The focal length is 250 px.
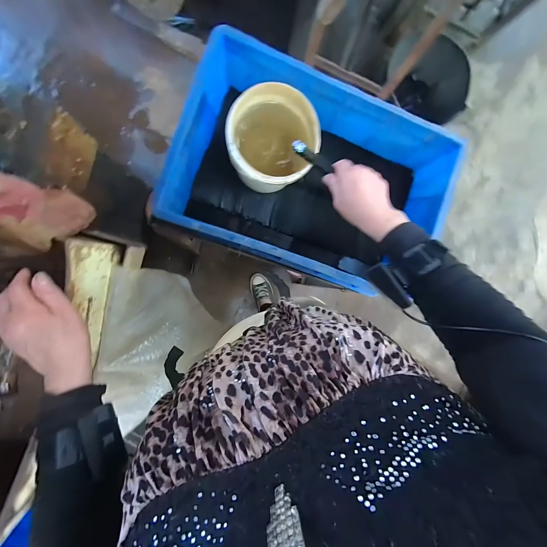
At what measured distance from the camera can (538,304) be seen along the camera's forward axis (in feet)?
4.683

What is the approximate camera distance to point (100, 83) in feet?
3.397

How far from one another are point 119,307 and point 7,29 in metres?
1.541

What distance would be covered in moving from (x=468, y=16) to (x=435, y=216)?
61.17 inches

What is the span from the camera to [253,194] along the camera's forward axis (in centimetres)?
56.5

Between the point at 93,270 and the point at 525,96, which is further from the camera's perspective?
the point at 525,96

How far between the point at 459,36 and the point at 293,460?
1911mm

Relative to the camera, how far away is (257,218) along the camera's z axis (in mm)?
577

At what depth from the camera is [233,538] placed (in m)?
0.143

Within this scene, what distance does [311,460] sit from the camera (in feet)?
0.519

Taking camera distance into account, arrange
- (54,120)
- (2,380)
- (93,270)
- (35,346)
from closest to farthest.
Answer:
1. (35,346)
2. (93,270)
3. (2,380)
4. (54,120)

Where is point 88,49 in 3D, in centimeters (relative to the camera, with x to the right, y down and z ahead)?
(-78.8, -95.1, 105.8)

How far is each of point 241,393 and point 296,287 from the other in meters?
1.056

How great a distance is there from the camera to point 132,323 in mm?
482

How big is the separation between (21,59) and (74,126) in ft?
3.542

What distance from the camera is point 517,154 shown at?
4.649ft

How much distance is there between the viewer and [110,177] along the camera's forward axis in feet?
2.410

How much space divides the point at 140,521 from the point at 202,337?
1.528 feet

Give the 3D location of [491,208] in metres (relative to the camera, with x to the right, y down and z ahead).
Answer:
(1.215, -0.364, 1.388)

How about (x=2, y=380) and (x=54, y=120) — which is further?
(x=54, y=120)

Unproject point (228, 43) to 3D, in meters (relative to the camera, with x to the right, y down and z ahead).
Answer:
(-0.079, -0.400, 0.433)

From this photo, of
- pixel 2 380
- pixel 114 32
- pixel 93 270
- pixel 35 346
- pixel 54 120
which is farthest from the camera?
pixel 114 32

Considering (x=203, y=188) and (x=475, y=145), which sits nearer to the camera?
(x=203, y=188)
